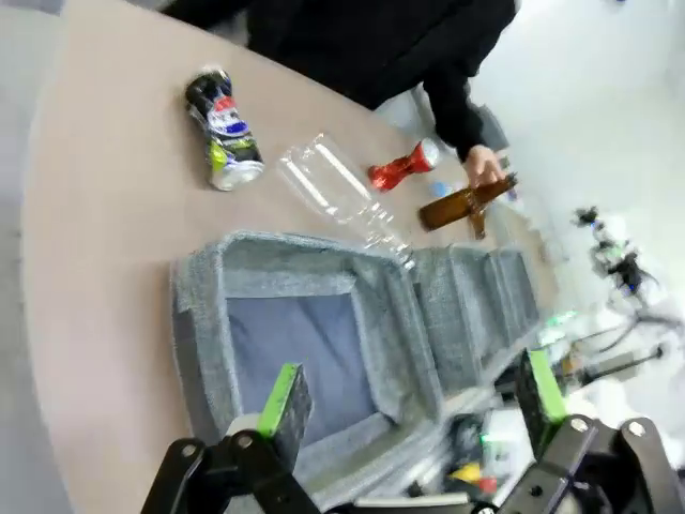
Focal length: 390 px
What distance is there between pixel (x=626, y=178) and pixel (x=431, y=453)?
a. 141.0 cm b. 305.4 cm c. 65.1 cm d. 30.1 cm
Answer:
b
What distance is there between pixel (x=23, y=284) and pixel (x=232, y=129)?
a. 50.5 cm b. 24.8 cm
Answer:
b
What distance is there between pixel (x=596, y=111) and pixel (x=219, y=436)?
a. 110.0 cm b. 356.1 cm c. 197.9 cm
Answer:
b
